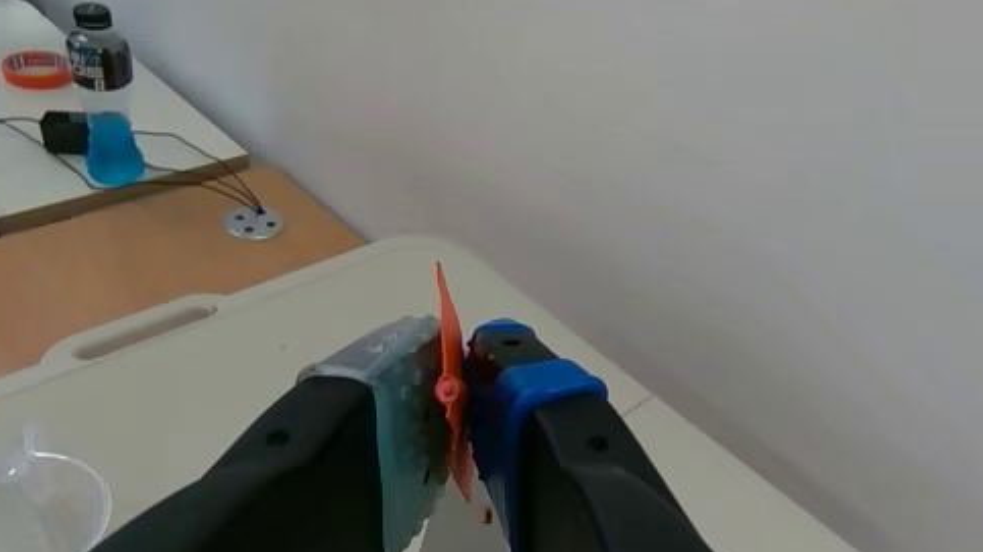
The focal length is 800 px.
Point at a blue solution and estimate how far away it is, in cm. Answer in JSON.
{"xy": [112, 151], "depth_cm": 101.9}
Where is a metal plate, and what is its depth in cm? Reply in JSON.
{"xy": [249, 225], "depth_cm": 103.6}
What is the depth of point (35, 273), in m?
0.90
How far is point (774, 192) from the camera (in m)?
0.65
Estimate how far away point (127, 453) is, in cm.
49.2
